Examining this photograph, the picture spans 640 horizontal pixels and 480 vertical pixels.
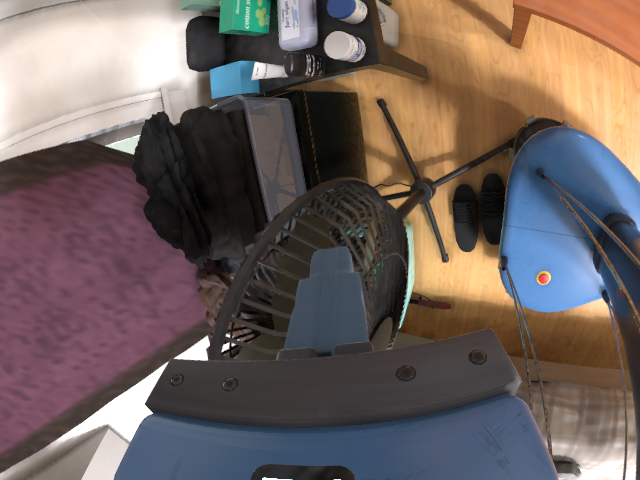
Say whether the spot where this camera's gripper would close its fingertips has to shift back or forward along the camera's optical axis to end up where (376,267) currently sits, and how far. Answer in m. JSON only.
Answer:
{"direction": "forward", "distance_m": 0.146}

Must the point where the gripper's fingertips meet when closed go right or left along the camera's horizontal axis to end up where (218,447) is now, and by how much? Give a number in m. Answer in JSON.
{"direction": "left", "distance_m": 0.030}

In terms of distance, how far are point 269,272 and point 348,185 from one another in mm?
208

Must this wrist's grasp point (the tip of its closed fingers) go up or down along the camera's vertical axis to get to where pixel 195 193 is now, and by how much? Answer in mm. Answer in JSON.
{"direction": "up", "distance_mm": 129}

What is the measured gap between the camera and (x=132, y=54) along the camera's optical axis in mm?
625

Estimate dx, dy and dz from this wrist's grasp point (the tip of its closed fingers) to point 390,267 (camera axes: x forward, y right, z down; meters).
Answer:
(0.181, 0.081, 0.018)

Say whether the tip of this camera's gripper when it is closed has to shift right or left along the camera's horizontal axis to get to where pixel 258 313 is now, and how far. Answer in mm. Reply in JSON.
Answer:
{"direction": "left", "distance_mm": 87}

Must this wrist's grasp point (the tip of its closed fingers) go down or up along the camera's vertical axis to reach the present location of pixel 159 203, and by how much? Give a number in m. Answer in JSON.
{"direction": "up", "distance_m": 0.103}

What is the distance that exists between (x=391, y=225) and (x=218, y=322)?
0.777 ft

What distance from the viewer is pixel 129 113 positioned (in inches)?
26.71

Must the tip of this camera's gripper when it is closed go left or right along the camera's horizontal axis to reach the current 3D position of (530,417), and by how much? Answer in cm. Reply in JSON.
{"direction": "right", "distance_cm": 3.3}

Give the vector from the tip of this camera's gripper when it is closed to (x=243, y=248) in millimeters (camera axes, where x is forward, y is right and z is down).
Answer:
(560, -215, 6)

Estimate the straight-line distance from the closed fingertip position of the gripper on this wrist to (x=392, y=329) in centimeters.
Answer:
30.8

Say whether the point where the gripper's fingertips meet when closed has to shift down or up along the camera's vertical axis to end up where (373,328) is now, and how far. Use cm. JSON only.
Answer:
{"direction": "down", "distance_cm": 9.2}

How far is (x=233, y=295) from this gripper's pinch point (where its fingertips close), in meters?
0.10

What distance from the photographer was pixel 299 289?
11.4 centimetres

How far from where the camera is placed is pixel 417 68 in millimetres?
702

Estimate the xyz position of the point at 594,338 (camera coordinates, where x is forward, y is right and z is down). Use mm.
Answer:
(708, 1239, 445)

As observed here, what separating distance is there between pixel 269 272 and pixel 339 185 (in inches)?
8.27

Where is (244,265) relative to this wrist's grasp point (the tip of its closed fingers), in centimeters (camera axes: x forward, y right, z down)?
(6.6, -7.1, 0.4)
